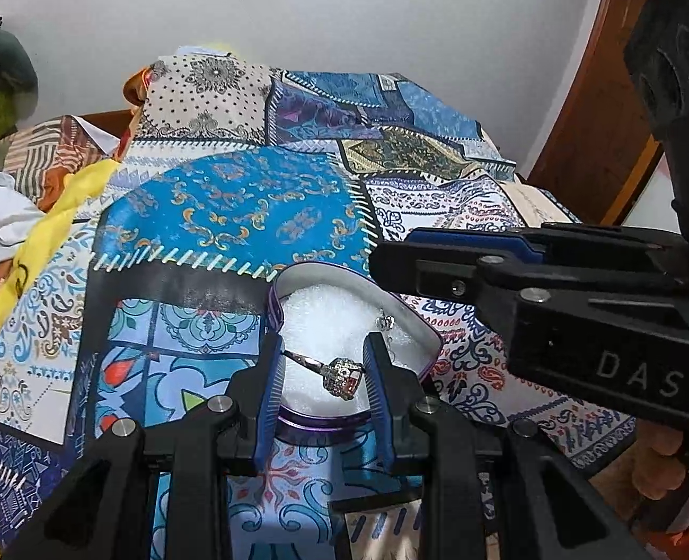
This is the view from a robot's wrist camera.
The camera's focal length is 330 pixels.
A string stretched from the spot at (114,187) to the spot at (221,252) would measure 28.1 cm.
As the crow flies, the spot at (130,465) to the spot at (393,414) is 6.6 cm.
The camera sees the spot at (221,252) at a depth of 20.7 cm.
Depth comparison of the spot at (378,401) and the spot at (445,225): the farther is the spot at (445,225).
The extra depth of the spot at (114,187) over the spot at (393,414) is 26.4 cm.
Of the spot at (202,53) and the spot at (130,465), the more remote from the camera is the spot at (202,53).
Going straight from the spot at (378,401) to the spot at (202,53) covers 65.3 cm.
